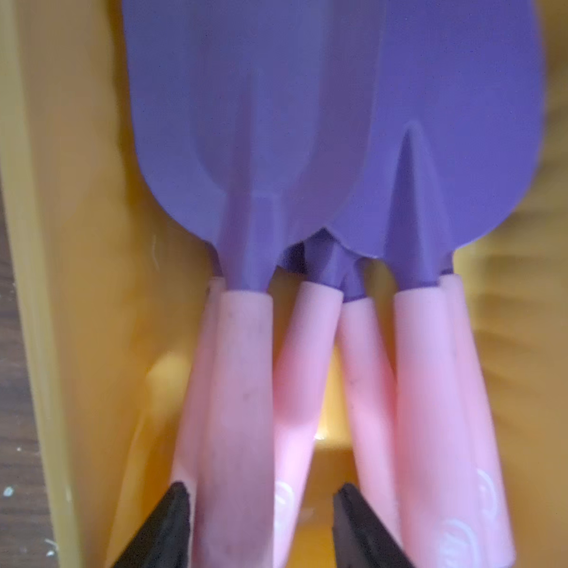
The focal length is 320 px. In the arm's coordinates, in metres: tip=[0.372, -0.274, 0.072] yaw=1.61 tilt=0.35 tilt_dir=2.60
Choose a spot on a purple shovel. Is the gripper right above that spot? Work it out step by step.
Purple shovel: pixel (253, 81)
Where the gripper would land: (258, 478)
Gap right in the image: about 0.002 m
Gap up in the image: about 0.108 m
Image right, in the arm's axes = (cos(yaw), sin(yaw)) = (cos(1.61), sin(1.61)) = (-0.039, 0.999)
Image up, in the arm's axes = (-sin(yaw), cos(yaw)) = (-0.999, -0.039)
Move = gap right * image right + gap up * image up = 0.002 * (-0.039, 0.999) + 0.108 * (-0.999, -0.039) = (-0.108, -0.002) m
New position = tip + move = (0.372, -0.274) + (-0.108, -0.002) = (0.264, -0.276) m
Distance to move = sqrt((-0.108)^2 + (-0.002)^2) = 0.108 m
Lined up (within 0.02 m)? 0.108 >= 0.02, so no
